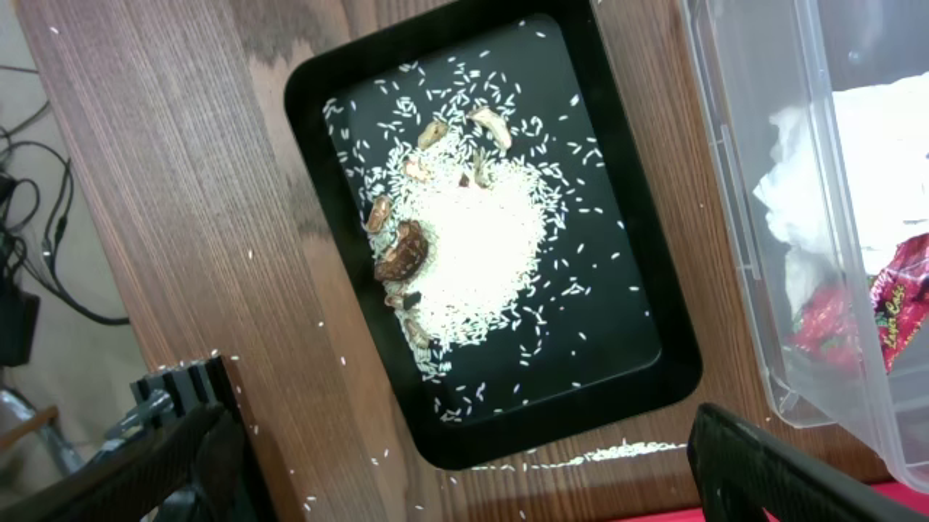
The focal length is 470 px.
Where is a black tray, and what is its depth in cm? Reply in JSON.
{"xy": [617, 341], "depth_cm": 32.4}
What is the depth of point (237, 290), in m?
0.33
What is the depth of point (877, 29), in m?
0.29
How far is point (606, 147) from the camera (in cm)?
30.2
